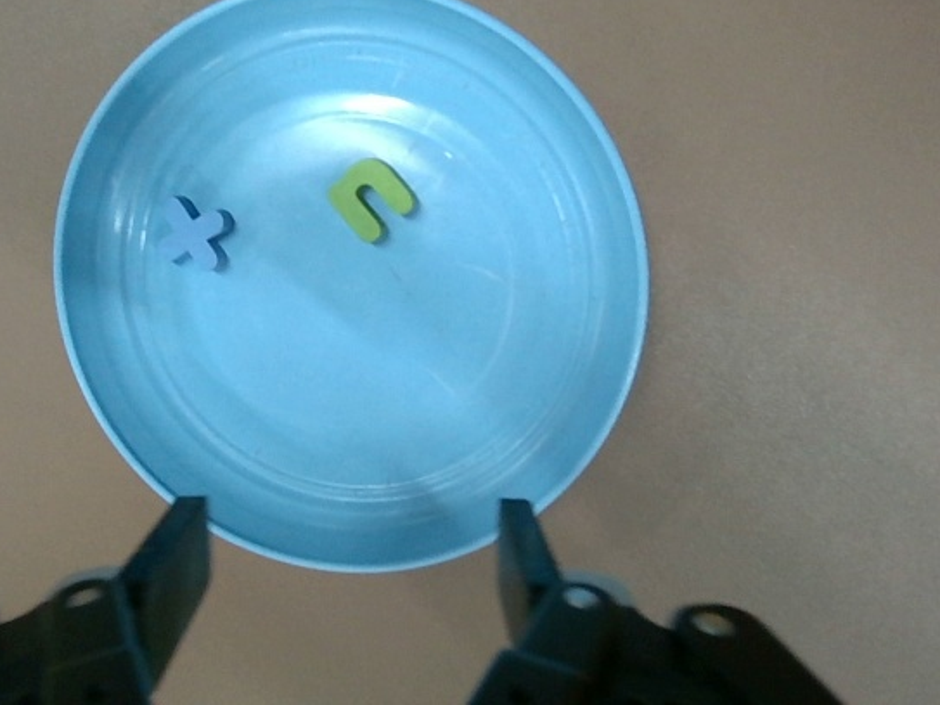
Approach-axis distance from fingertips to the blue plate seen at x=355, y=392, please. No need to be exact.
Answer:
0.09m
Estimate the vertical offset, in the gripper frame, from the end-effector axis to the blue plate seen at x=355, y=392. No need to be exact.
Answer:
Up 0.02m
